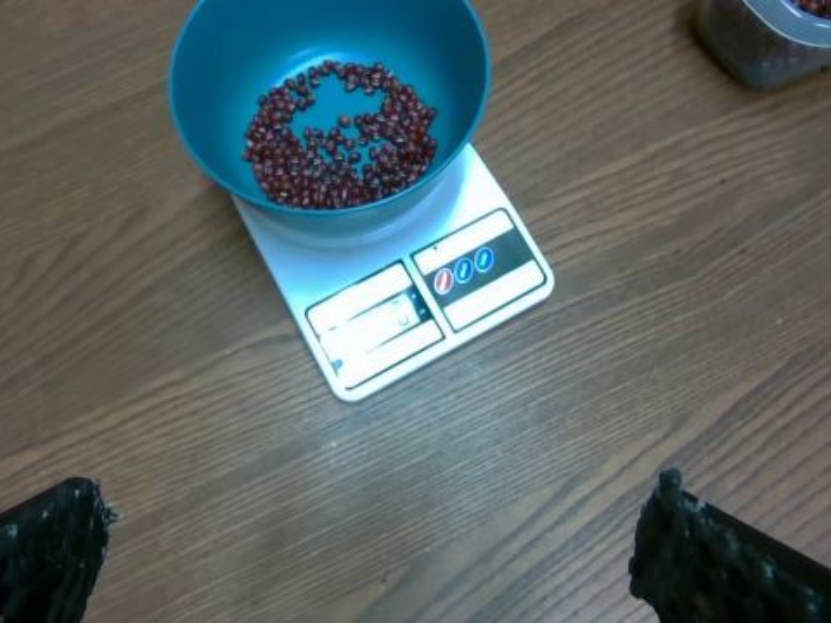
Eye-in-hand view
Would you say the scale at 399,288 is less than 20cm from the gripper's fingertips? Write 1 for yes and 0 for no. 0
